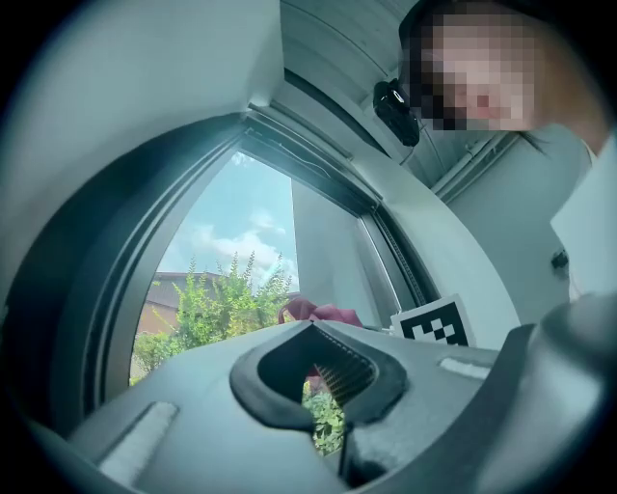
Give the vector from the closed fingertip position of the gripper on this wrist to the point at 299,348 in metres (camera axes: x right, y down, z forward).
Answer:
(-0.015, 0.015, -0.024)

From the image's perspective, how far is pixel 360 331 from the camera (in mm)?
86

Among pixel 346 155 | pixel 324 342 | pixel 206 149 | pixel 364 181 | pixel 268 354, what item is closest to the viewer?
pixel 268 354

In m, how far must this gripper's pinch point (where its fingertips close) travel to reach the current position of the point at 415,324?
0.082

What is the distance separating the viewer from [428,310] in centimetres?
9.5

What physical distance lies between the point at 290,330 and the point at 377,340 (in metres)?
0.055

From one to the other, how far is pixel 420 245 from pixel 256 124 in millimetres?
764

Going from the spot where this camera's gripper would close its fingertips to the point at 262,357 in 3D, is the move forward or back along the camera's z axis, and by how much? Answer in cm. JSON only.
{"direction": "back", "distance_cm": 5.1}

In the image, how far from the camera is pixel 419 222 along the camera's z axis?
21.54 inches

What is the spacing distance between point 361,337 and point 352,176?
2.235 ft

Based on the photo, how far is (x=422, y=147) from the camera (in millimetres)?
1318

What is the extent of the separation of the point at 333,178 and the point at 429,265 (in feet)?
1.703

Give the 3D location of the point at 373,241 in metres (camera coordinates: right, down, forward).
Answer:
(0.298, -0.026, 0.644)

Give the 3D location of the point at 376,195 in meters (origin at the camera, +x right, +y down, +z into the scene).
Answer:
(0.354, -0.275, 0.707)

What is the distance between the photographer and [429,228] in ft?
1.661

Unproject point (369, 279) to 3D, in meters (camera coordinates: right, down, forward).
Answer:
(0.266, 0.143, 0.609)

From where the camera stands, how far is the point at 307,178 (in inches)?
21.93

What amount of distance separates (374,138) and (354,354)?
5.283 ft

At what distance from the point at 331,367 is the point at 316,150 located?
2.013 ft

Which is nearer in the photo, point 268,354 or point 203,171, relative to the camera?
point 268,354

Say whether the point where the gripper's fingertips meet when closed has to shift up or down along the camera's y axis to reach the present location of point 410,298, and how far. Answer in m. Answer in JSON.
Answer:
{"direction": "down", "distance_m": 0.128}

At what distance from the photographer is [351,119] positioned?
0.973 metres

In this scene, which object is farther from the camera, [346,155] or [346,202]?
[346,155]

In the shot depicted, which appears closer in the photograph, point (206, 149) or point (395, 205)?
point (206, 149)

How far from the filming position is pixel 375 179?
82.6 centimetres

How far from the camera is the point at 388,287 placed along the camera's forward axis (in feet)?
1.730

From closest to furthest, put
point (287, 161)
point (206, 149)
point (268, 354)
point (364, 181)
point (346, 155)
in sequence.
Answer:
point (268, 354) → point (206, 149) → point (287, 161) → point (364, 181) → point (346, 155)
